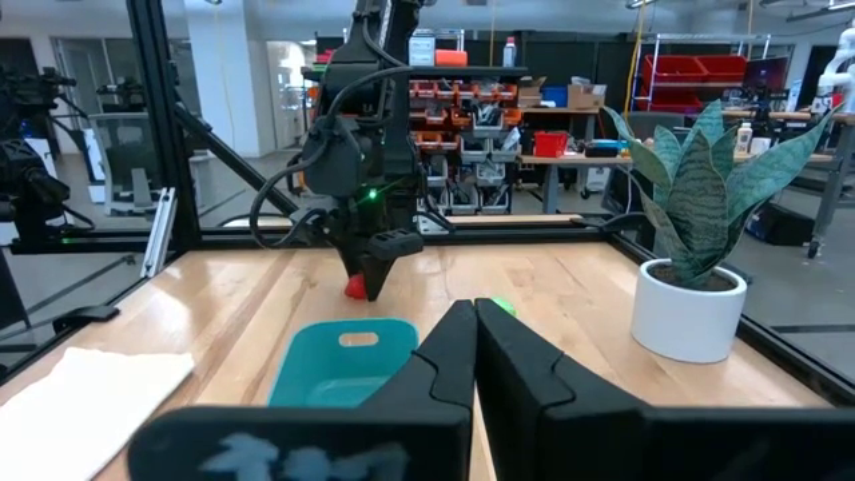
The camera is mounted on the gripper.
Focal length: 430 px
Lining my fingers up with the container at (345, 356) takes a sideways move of nine centimetres left.
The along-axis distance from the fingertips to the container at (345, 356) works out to twenty-two centimetres.
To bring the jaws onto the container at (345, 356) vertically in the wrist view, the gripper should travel seventeen centimetres down.
